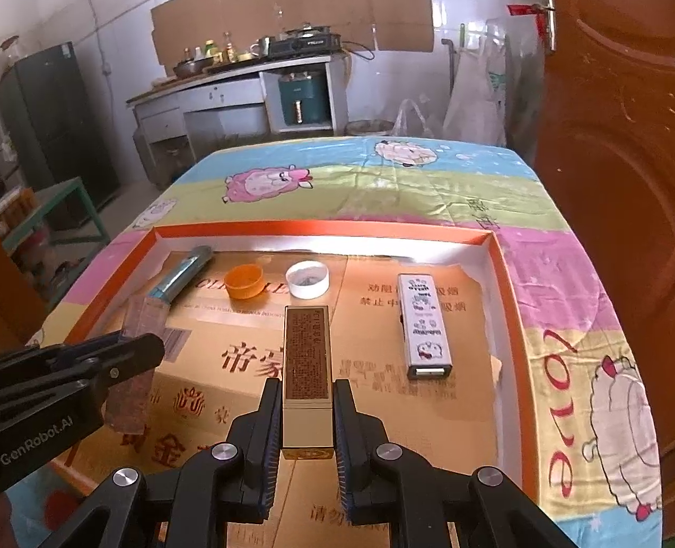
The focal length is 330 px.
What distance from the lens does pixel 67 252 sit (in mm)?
1478

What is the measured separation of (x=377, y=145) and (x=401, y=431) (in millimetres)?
419

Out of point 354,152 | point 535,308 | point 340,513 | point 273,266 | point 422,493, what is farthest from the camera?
point 354,152

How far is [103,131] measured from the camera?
2.035m

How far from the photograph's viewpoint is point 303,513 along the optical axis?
123mm

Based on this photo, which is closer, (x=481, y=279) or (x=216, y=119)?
(x=481, y=279)

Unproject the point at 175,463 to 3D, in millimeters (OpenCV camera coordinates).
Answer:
(-87, 103, 141)

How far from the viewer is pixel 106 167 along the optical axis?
213.9 centimetres

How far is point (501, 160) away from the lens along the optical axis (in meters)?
0.424

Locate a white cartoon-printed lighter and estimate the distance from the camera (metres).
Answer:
(423,325), 0.186 metres

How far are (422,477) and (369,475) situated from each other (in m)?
0.014

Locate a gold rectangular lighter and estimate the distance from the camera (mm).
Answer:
[307, 365], 113 mm

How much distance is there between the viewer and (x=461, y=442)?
142mm

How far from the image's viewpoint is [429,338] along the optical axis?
0.584 ft

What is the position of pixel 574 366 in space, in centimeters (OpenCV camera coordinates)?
(15.9, 5.6, 16.9)

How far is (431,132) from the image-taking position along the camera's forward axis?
1.163m

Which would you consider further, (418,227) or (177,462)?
(418,227)

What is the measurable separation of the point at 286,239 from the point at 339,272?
53 mm
